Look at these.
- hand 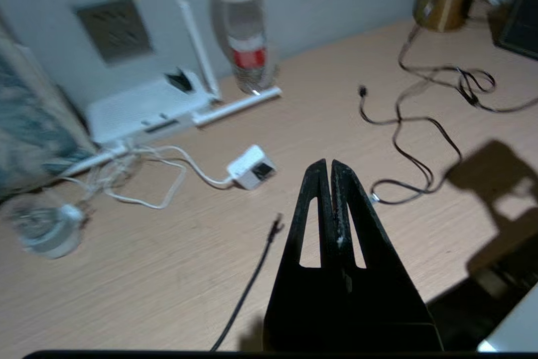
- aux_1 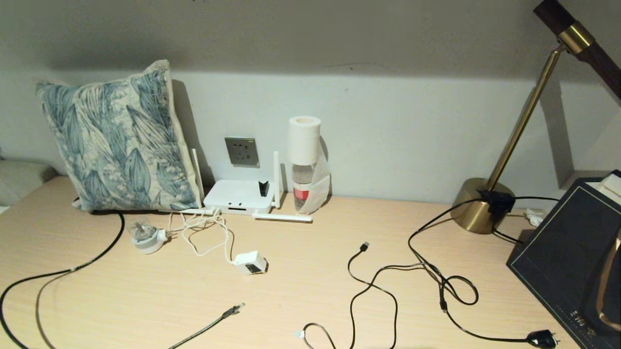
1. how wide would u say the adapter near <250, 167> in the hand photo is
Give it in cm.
6.3 cm
